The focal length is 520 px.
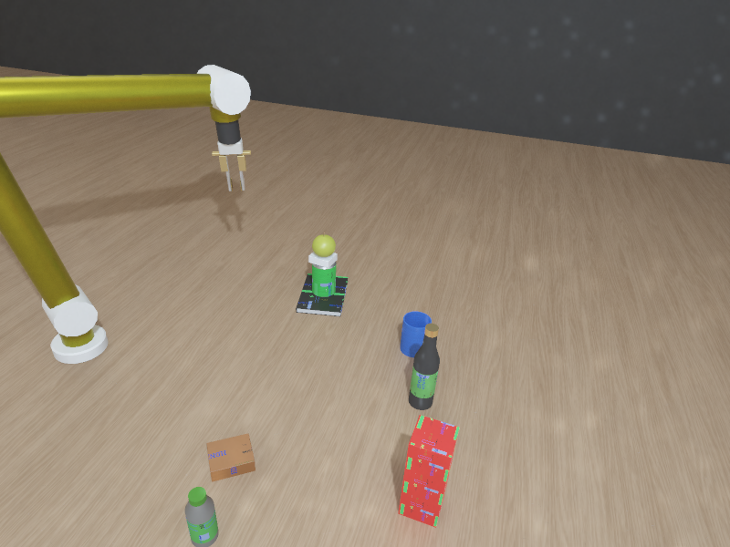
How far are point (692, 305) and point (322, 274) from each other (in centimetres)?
122.6

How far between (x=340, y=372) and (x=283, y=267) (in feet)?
1.804

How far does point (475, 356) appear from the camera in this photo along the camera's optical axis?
143.2 centimetres

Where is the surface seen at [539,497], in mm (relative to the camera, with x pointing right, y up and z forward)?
(361, -463, 1066)

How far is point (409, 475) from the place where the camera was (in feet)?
3.109

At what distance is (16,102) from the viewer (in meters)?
1.005

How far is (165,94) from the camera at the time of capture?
1.170m

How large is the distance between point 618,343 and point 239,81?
127.3cm

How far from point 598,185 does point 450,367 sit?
1.684 metres

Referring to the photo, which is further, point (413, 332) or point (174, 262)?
point (174, 262)

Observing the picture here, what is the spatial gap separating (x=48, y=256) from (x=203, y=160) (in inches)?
58.81

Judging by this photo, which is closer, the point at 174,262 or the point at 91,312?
the point at 91,312

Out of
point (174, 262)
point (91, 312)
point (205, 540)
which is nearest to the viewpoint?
point (205, 540)

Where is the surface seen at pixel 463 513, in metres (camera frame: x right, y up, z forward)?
(0.195, -0.478, 1.025)

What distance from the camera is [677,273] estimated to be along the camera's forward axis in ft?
6.195

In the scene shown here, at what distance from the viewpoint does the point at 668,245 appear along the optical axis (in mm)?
2071

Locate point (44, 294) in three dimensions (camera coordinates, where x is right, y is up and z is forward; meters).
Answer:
(-0.761, -0.051, 1.223)

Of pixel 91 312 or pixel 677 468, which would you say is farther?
pixel 91 312

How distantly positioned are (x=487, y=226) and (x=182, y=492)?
1.537m

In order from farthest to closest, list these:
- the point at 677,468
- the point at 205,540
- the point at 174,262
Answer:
1. the point at 174,262
2. the point at 677,468
3. the point at 205,540

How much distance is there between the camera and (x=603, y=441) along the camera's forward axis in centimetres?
120.0

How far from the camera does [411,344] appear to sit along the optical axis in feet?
4.555

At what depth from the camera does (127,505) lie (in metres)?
1.000
